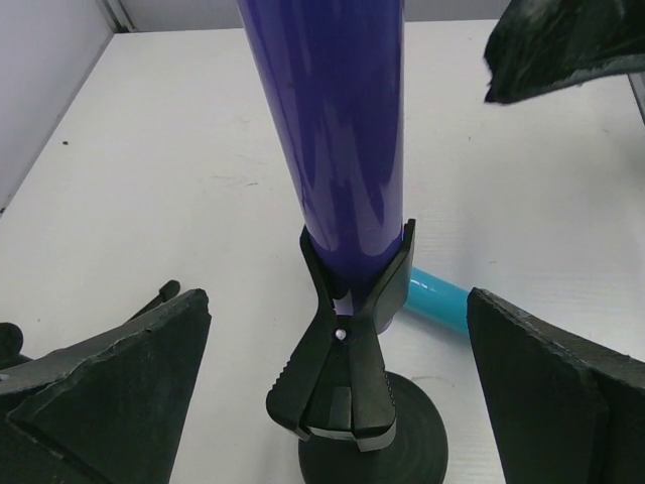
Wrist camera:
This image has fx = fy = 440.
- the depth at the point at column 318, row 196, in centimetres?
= 11.9
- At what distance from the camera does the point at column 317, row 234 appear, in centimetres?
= 13.7
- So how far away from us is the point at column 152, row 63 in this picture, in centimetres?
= 62.4
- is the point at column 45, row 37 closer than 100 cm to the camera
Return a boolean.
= true
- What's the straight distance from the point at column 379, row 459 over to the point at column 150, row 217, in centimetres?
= 33.5
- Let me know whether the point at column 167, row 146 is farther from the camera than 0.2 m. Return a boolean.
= true
